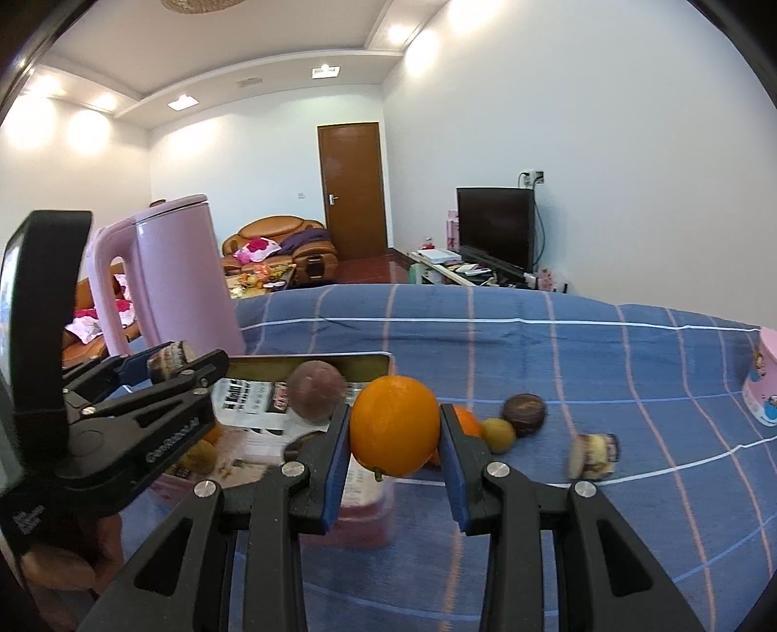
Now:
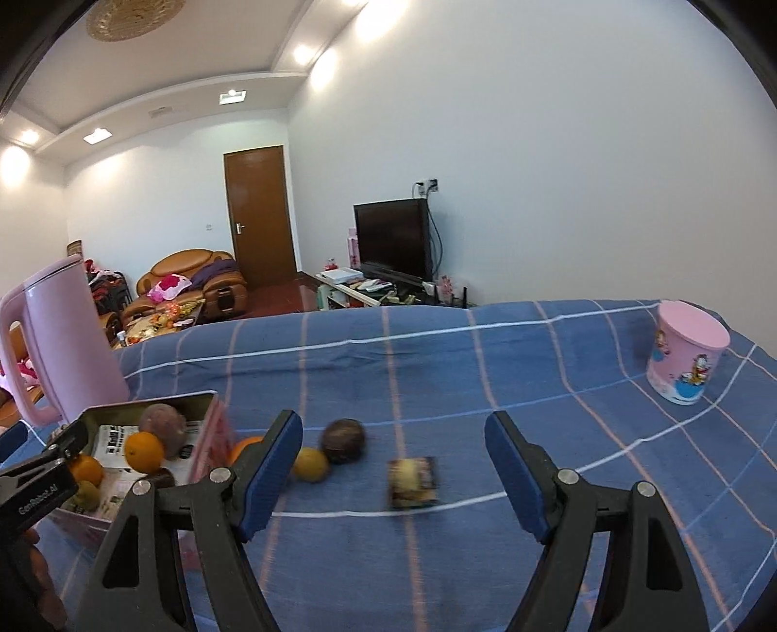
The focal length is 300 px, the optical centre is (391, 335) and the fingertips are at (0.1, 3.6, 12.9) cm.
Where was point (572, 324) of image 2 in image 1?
[695, 335]
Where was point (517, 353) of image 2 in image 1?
[653, 353]
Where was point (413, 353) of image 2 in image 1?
[573, 339]
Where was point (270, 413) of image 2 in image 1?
[438, 381]
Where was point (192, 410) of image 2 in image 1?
[355, 370]
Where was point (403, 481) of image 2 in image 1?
[595, 454]
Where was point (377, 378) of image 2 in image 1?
[542, 359]
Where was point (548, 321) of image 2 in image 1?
[677, 328]
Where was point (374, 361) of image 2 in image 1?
[539, 342]
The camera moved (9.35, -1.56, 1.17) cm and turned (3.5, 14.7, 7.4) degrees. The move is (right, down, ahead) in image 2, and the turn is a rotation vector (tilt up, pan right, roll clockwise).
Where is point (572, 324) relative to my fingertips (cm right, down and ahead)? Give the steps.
In image 1: (695, 335)
Lens distortion: too large to triangulate
Depth by eye ≈ 29.4 cm
Right of the camera ≈ 20.5 cm
Down from the camera ≈ -1.1 cm
From the fingertips = (right, down, depth) - fingertips = (20.5, -1.1, 29.4) - (0.1, 3.6, 12.9) = (20.4, -4.7, 16.5) cm
Between the fingers? no
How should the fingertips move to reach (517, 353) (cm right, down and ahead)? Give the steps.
In image 1: (653, 353)
Lens distortion: too large to triangulate
Depth by eye ≈ 28.8 cm
Right of the camera ≈ 13.0 cm
Down from the camera ≈ 1.9 cm
From the fingertips = (right, down, depth) - fingertips = (13.0, 1.9, 28.8) - (0.1, 3.6, 12.9) = (12.9, -1.7, 15.9) cm
Between the fingers? no
